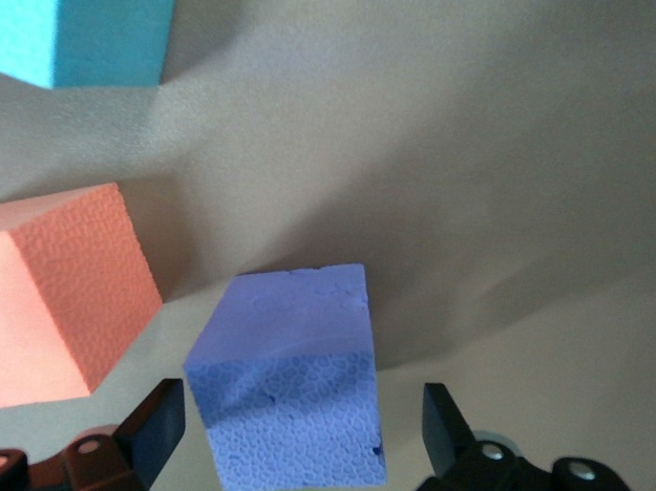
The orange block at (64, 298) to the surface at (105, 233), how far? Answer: Best guess: 0.034 m.
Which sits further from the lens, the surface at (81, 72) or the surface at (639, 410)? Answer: The surface at (639, 410) is more distant.
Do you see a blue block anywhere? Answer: yes
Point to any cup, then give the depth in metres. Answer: This photo doesn't show any cup.
